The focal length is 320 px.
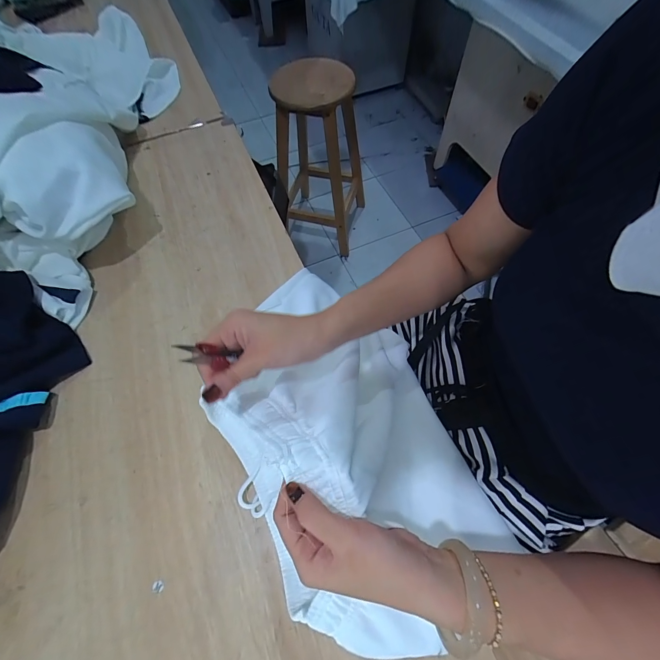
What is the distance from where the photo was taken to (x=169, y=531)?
0.374m

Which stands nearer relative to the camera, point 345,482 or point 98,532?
point 345,482

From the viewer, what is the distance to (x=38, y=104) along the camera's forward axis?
457mm

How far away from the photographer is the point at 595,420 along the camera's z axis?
25.7cm

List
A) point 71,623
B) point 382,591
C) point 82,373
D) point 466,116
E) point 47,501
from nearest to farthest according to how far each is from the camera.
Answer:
point 382,591 < point 71,623 < point 47,501 < point 82,373 < point 466,116

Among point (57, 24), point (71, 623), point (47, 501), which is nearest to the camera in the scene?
point (71, 623)

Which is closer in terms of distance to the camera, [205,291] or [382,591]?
[382,591]

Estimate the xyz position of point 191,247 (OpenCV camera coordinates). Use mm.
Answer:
(-236, -140, 549)

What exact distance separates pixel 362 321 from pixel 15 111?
0.546 meters

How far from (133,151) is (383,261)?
104.9cm

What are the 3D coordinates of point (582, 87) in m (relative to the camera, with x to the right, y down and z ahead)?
(0.190, -0.182, 0.242)

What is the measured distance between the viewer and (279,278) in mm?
531

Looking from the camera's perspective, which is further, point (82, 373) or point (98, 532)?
point (82, 373)

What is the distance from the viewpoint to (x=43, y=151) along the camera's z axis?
419 millimetres

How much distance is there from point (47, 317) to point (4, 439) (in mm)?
176

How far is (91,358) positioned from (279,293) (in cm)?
29.1

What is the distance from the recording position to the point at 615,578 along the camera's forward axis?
9.83 inches

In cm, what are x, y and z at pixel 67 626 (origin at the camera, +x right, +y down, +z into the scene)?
(-27.4, 30.9, 33.6)

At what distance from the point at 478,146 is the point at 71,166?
1.358 metres

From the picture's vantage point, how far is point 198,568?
35.8 cm

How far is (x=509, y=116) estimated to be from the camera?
3.944 feet

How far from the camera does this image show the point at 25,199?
1.348 feet

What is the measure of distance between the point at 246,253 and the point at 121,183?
0.206 metres
